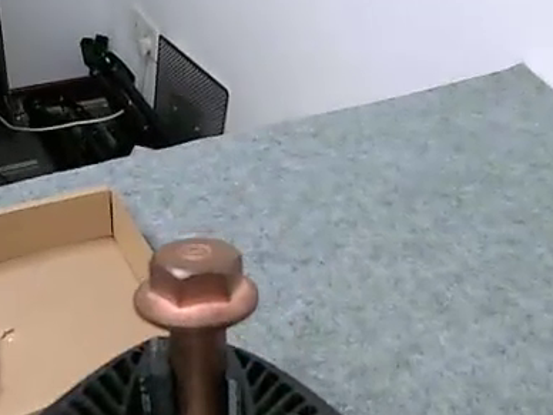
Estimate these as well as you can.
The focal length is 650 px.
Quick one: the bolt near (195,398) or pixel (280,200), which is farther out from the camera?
Pixel (280,200)
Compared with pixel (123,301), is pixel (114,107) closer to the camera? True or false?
False
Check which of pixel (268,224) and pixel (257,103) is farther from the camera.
Pixel (257,103)
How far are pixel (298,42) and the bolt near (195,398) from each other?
About 98.9 centimeters
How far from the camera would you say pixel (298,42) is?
About 106.6 centimeters
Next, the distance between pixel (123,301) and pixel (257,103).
About 81.6 centimeters
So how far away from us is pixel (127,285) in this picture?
About 45.4 centimeters
